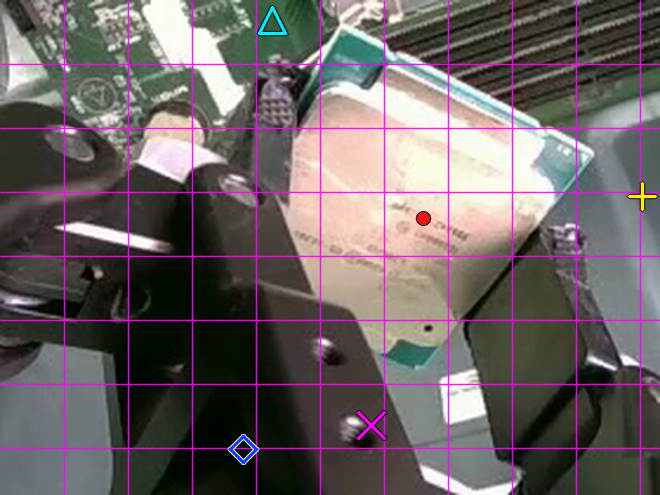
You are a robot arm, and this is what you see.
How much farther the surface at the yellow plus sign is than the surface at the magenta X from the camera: 18.4 centimetres.
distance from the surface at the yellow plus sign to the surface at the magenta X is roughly 20.5 centimetres
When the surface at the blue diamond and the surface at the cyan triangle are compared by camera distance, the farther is the surface at the cyan triangle.
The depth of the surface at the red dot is 15.0 centimetres.
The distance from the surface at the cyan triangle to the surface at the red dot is 15.6 centimetres.
